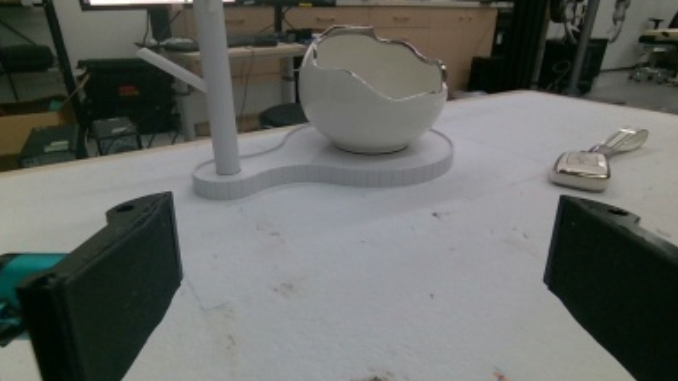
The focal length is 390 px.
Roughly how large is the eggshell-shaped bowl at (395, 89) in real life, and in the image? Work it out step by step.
Actual size ≈ 12.4 cm
Edges: (303, 60), (431, 124)
Size in pixels = sqrt((431 - 303)^2 + (124 - 60)^2) = 143 px
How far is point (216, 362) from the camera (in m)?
0.160
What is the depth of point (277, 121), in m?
1.233
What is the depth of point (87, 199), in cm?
29.9
